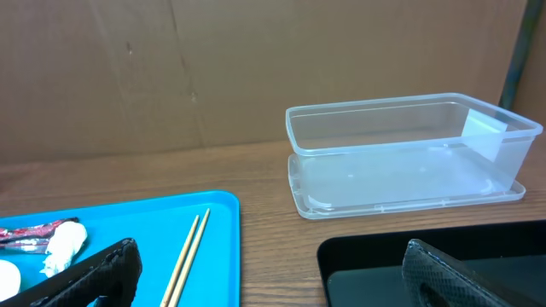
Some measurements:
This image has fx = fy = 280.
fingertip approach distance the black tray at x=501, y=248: 0.16 meters
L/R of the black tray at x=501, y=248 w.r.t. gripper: right
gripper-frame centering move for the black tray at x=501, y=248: 0.25 meters right, 0.15 meters down
